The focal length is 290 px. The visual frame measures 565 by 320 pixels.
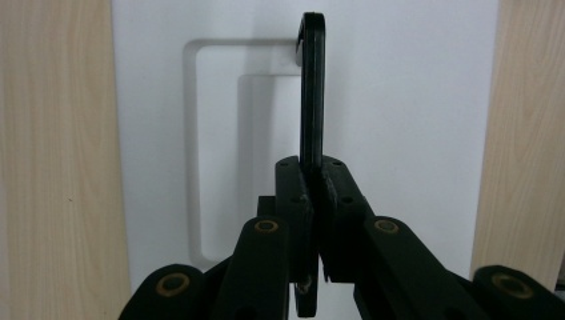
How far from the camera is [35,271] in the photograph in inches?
12.18

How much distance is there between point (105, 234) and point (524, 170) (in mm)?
432

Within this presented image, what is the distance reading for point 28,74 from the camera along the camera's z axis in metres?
0.279

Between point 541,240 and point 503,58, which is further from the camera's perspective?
point 541,240

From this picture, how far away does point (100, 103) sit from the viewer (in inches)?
11.11

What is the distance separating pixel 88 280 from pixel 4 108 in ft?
0.637

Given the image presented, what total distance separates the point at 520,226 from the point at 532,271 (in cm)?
5.3

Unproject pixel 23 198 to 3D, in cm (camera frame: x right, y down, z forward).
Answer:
(-26.8, 3.9, 29.7)

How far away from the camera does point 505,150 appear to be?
0.284 m

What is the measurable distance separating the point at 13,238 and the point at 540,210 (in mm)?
547

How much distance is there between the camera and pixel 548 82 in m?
0.274

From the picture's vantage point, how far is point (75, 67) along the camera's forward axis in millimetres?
277

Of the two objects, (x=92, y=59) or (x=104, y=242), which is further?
(x=104, y=242)

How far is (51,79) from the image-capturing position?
28.0cm

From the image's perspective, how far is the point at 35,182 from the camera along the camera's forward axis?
29.4 centimetres

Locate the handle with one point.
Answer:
(311, 86)

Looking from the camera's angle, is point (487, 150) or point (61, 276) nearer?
point (487, 150)

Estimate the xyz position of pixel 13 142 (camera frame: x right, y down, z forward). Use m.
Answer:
(-0.270, -0.018, 0.289)
